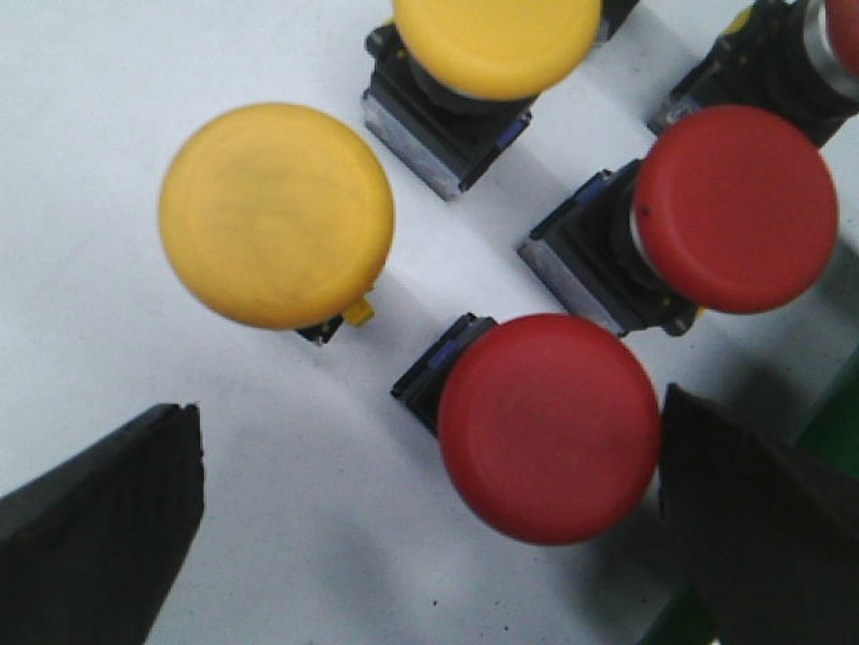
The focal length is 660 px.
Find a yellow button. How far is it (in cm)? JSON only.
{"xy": [278, 200], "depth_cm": 10.6}
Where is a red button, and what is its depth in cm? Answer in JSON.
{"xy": [550, 430], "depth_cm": 10.8}
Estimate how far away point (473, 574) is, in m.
0.178
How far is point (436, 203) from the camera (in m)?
0.188
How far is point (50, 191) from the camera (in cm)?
17.4
